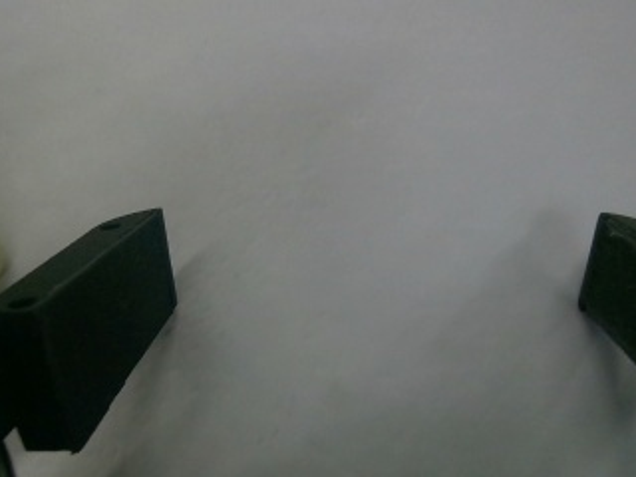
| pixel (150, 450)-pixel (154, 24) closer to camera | pixel (150, 450) |
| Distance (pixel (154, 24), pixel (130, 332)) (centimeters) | 10.5 |
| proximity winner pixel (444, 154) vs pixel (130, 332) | pixel (130, 332) |
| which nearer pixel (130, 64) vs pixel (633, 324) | pixel (633, 324) |
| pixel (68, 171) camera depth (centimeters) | 11.8 |
